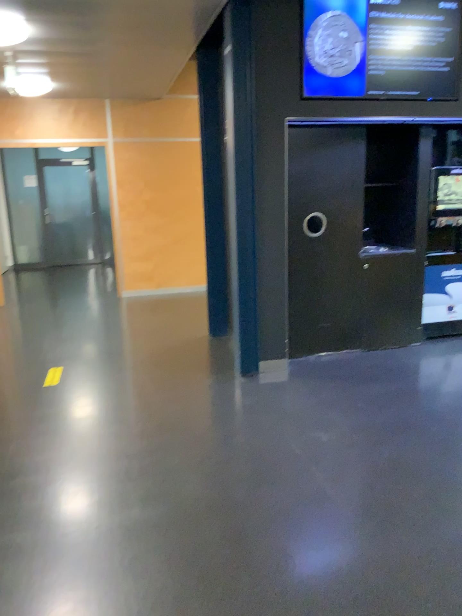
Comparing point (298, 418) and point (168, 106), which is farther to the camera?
point (168, 106)

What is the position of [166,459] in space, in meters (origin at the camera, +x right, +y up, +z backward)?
(-0.34, -0.85, -2.73)

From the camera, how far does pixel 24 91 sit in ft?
15.0

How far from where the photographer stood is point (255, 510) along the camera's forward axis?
228cm

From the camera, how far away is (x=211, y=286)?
12.6 ft

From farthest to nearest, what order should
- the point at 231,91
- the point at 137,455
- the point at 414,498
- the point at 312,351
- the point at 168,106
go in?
the point at 168,106, the point at 312,351, the point at 231,91, the point at 137,455, the point at 414,498

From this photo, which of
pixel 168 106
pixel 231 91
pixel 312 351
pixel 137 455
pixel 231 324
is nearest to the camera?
pixel 137 455

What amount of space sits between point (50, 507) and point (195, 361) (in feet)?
7.15

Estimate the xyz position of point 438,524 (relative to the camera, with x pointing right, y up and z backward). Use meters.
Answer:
(0.87, -0.93, -2.13)

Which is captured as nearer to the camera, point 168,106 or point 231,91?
point 231,91

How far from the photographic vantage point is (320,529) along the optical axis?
84.1 inches

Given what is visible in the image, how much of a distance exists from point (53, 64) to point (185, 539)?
406 centimetres

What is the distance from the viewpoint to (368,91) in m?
3.77

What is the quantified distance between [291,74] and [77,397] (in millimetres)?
2725

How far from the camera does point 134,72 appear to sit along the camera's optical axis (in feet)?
15.3

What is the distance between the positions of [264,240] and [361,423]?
148cm

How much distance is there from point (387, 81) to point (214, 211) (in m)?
1.61

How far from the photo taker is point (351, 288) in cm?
427

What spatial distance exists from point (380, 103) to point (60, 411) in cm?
315

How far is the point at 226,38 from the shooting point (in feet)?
11.1

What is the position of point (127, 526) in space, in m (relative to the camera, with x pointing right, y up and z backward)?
(-0.44, -0.97, -2.19)

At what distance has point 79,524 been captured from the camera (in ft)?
7.26

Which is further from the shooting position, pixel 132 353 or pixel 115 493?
pixel 132 353
